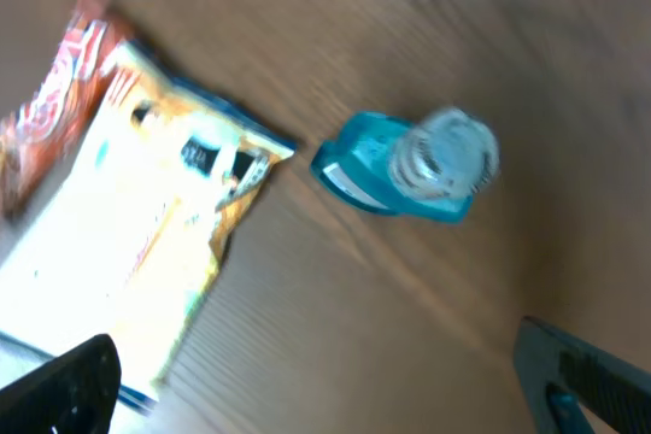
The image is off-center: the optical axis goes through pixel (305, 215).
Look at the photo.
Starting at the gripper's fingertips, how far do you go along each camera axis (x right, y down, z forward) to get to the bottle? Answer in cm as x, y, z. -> 3.9, -5.4, 6.6
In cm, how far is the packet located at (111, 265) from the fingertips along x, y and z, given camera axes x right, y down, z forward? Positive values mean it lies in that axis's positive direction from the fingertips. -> -12.9, -0.1, 16.5
